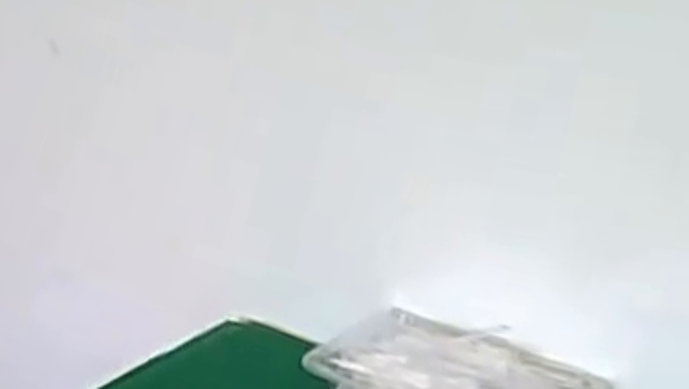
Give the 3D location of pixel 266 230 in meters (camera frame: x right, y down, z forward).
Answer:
(-0.066, 0.030, 0.988)

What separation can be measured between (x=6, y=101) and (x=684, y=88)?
583 millimetres

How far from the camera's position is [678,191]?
89.2 centimetres

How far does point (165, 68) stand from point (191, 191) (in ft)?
0.360

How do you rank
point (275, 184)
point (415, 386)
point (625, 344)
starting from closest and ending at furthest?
point (415, 386) < point (625, 344) < point (275, 184)

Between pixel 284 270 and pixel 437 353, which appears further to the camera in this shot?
pixel 284 270

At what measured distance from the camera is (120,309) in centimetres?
102.3

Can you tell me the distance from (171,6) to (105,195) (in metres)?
0.180

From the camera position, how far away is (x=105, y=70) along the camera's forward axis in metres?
0.988

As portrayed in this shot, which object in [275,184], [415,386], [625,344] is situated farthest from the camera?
[275,184]

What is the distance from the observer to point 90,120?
1002mm

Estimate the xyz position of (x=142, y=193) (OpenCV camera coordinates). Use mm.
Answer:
(-177, 0, 1008)

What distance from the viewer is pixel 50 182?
103.5 centimetres

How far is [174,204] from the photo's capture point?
3.296ft

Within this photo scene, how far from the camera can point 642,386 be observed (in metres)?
0.882

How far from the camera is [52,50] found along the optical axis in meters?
1.009

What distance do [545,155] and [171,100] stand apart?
311 millimetres

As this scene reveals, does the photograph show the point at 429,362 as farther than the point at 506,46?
No

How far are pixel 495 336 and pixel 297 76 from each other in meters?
0.273

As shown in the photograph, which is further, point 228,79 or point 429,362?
point 228,79

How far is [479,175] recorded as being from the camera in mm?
935

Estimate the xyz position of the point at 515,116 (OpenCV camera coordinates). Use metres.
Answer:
(0.134, -0.062, 0.931)

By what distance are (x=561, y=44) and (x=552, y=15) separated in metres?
0.024
